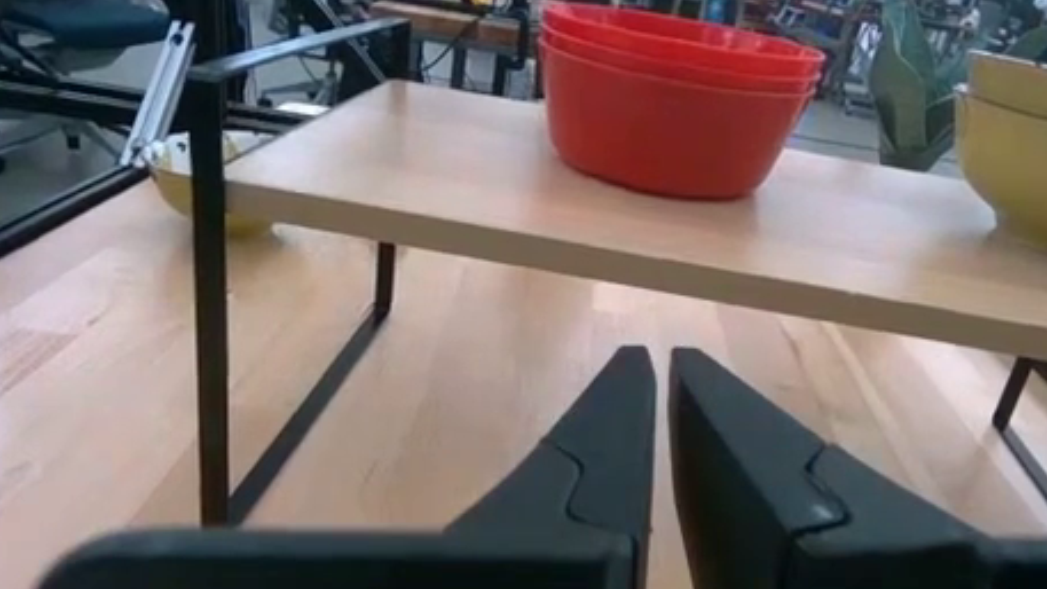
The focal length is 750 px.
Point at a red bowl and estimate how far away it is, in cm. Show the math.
Pixel: (676, 138)
Endpoints: (547, 107), (777, 153)
Apparent span = sqrt((777 - 547)^2 + (153 - 107)^2) = 235 px
Real span ≈ 9.7 cm
Depth = focal length * real span / apparent span = 750 * 9.7 / 235 = 31.0 cm
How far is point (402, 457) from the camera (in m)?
0.354
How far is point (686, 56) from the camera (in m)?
0.275
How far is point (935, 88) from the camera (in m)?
0.716
